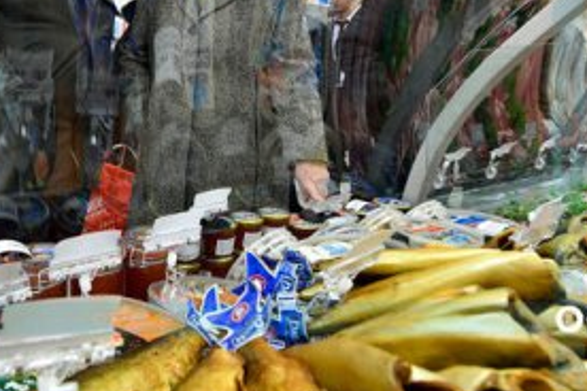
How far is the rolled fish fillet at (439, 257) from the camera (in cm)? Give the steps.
Opposite edges: (376, 259), (500, 252)
Real size ≈ 19.7 cm
Size in the image = √((500 − 376)² + (259 − 252)²) = 124 px
Focal length ≈ 550 px
Distance from the camera = focal length × real size ÷ size in the image = 550 × 19.7 ÷ 124 = 87.4 cm
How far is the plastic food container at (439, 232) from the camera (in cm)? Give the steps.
Opposite edges: (395, 236), (482, 237)
Real size ≈ 20.0 cm
Size in the image = √((482 − 395)² + (237 − 236)²) = 87 px
Distance from the camera = focal length × real size ÷ size in the image = 550 × 20.0 ÷ 87 = 126.4 cm
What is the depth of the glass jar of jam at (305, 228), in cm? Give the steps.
Opposite edges: (289, 219), (317, 230)
Real size ≈ 7.2 cm
Size in the image = √((317 − 289)² + (230 − 219)²) = 30 px
Distance from the camera = focal length × real size ÷ size in the image = 550 × 7.2 ÷ 30 = 132.0 cm
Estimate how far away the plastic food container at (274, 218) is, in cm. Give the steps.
Opposite edges: (259, 215), (290, 215)
Real size ≈ 7.4 cm
Size in the image = 290 − 259 = 31 px
Distance from the camera = focal length × real size ÷ size in the image = 550 × 7.4 ÷ 31 = 131.3 cm
